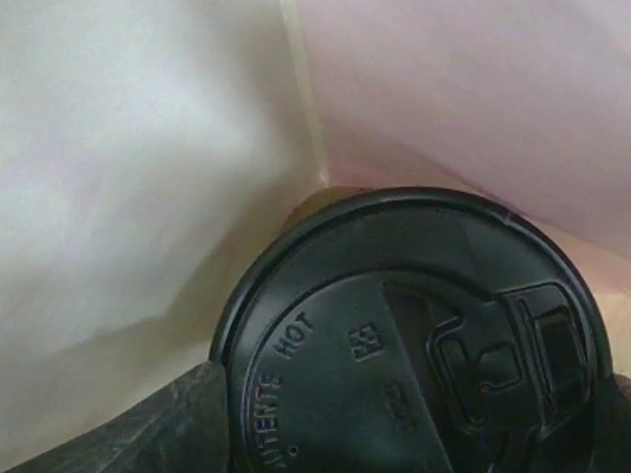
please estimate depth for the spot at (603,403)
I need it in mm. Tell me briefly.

131 mm from the camera.

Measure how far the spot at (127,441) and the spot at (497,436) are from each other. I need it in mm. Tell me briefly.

Roughly 72 mm.

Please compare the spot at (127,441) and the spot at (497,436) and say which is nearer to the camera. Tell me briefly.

Should be the spot at (127,441).

